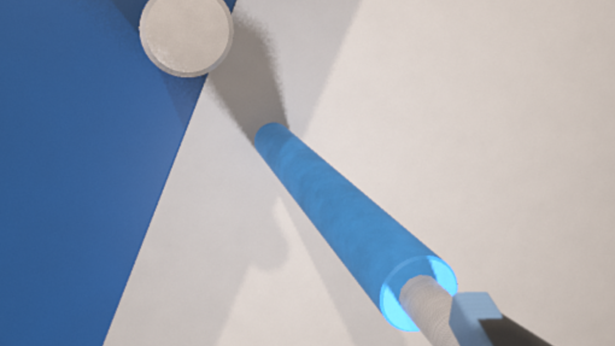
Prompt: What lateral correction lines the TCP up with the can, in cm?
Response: left by 2.7cm

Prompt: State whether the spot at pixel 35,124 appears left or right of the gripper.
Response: left

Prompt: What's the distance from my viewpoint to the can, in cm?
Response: 36.5cm

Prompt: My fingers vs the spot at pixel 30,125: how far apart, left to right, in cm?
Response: left by 18.0cm

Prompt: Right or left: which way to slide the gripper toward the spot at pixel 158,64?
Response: left

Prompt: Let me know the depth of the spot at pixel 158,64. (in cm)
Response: 36.9cm

